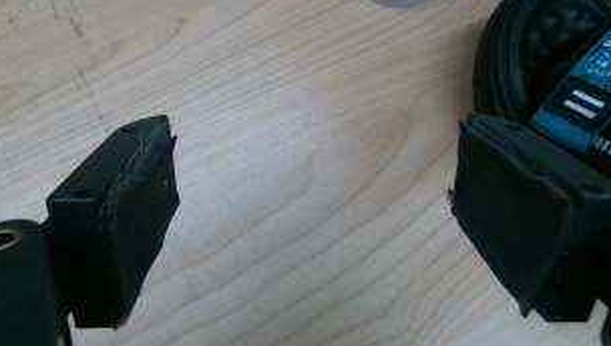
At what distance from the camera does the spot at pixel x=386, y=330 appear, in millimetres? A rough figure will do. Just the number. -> 154
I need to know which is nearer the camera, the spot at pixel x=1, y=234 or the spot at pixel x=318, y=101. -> spot at pixel x=1, y=234
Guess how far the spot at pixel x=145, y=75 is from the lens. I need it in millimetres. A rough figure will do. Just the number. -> 194
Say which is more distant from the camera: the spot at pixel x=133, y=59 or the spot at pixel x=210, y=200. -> spot at pixel x=133, y=59
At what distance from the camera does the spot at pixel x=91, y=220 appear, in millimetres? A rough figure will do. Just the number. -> 70
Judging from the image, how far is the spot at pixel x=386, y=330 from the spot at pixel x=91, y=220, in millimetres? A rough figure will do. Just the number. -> 115
